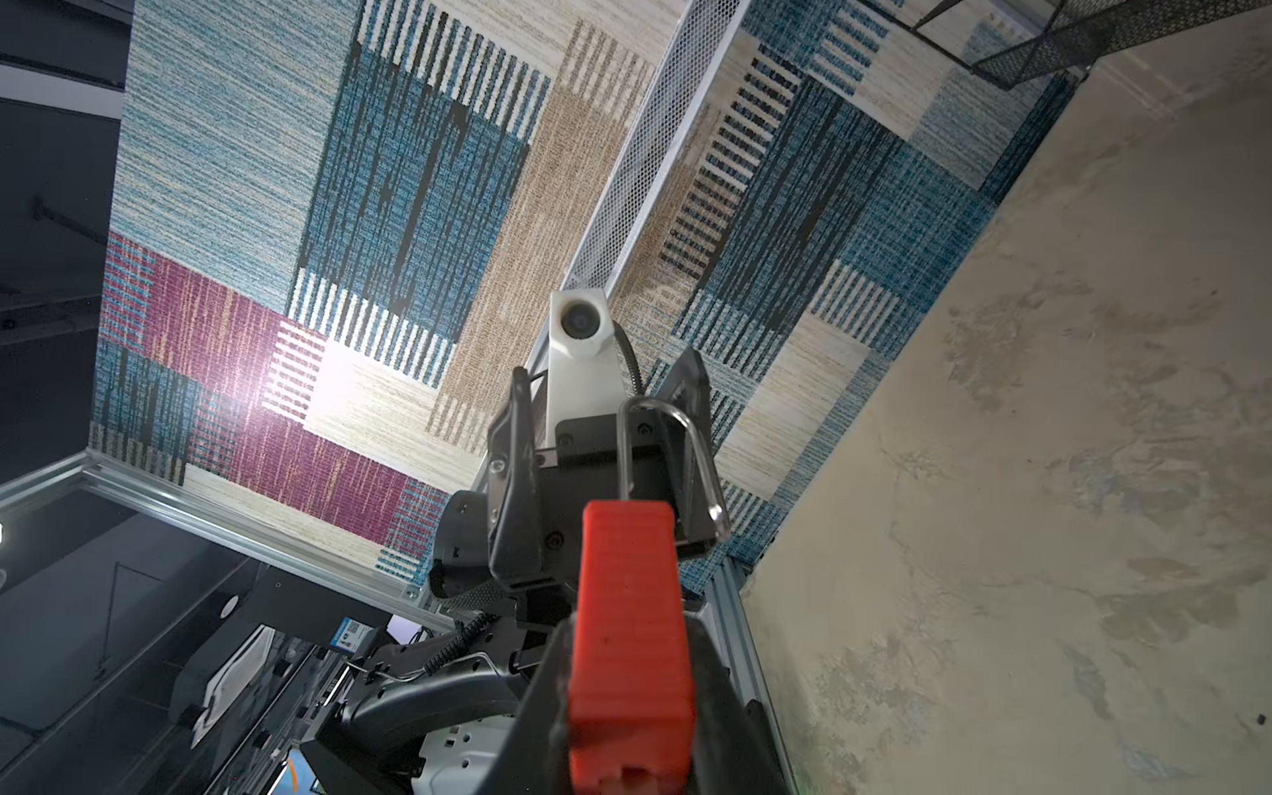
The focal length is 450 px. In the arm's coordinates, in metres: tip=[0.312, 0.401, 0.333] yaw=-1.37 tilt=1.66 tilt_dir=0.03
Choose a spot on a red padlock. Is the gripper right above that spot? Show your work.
Red padlock: pixel (630, 620)
Where the gripper would land: below the picture
Gap right in the picture ≈ 0.014 m
Gap up in the picture ≈ -0.010 m (measured in the arm's xy plane; from this camera angle, the point appears above the landing spot)
Picture right, in the arm's axes = (cos(yaw), sin(yaw)) = (cos(-1.37), sin(-1.37)) = (0.199, -0.980)
Picture up, in the arm's axes = (-sin(yaw), cos(yaw)) = (0.980, 0.199)
Move = gap right × picture right + gap up × picture up = 0.014 × (0.199, -0.980) + (-0.010) × (0.980, 0.199) = (-0.007, -0.016) m
Goal = tip + move = (0.312, 0.401) + (-0.007, -0.016) = (0.305, 0.385) m
Distance to move = √((-0.007)² + (-0.016)²) = 0.017 m
Lined up (within 0.02 m)? 0.017 < 0.02, so yes
